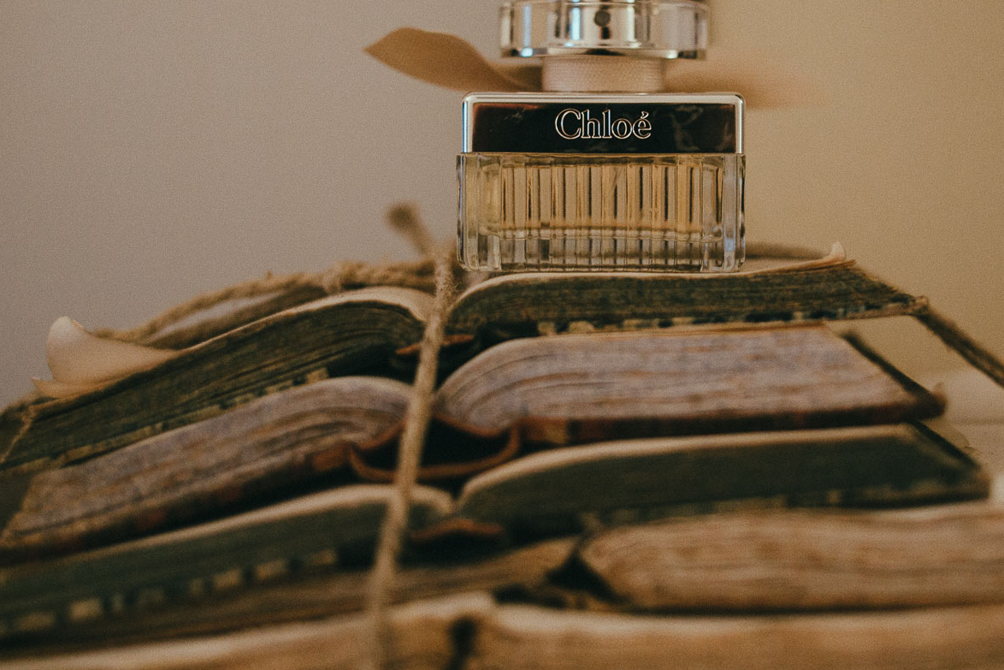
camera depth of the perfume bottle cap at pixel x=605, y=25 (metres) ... 0.249
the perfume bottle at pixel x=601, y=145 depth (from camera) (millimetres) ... 246
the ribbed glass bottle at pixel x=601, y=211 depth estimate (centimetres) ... 25.6
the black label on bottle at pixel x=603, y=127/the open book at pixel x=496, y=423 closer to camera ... open book
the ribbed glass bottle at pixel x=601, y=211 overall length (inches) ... 2.7
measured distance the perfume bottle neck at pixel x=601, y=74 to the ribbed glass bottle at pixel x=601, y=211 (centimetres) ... 3.4
